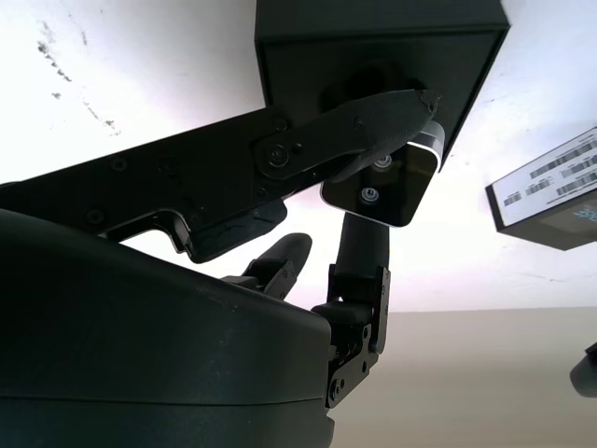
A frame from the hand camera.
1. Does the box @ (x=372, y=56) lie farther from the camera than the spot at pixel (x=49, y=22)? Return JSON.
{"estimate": false}
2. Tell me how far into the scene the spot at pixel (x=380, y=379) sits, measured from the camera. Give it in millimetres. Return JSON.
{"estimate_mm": 857}
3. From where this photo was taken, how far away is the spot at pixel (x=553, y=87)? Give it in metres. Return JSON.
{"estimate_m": 0.196}
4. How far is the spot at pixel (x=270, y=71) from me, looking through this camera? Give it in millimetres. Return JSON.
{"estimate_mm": 137}
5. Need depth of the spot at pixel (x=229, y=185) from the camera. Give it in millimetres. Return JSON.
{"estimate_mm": 82}
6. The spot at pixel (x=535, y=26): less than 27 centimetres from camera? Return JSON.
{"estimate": true}
